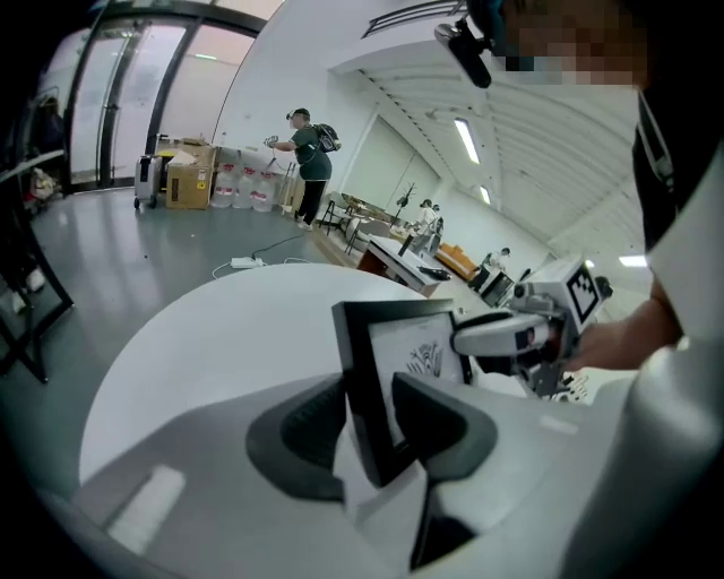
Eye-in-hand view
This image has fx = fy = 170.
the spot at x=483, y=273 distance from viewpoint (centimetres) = 445.5
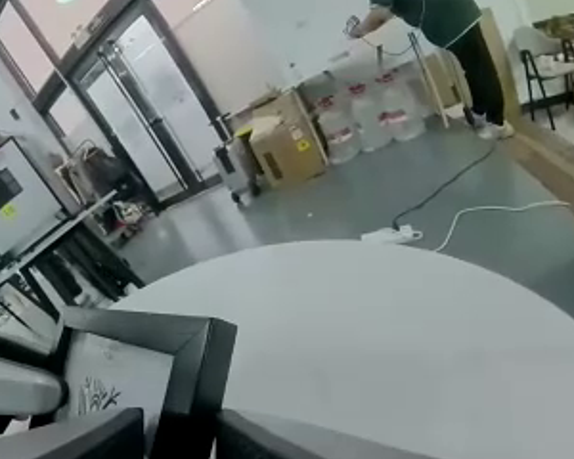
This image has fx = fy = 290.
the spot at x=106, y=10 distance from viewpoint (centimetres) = 268.8
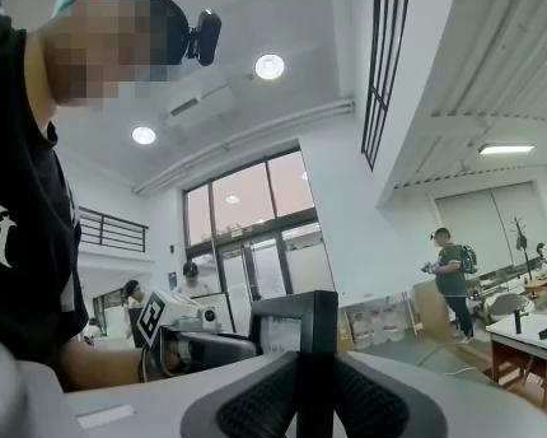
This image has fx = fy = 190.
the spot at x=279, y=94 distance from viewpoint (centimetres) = 427.6
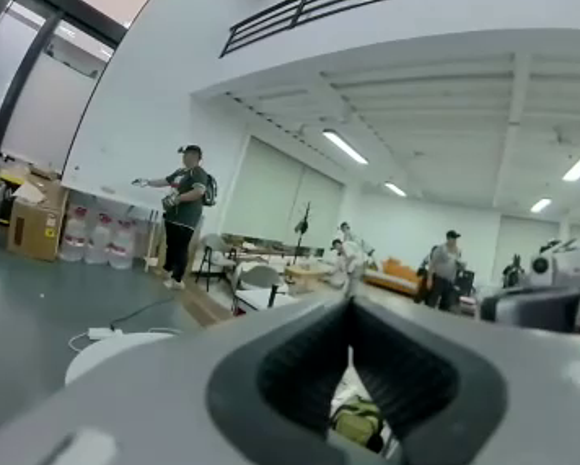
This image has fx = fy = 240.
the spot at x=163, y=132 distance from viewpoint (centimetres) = 318.1
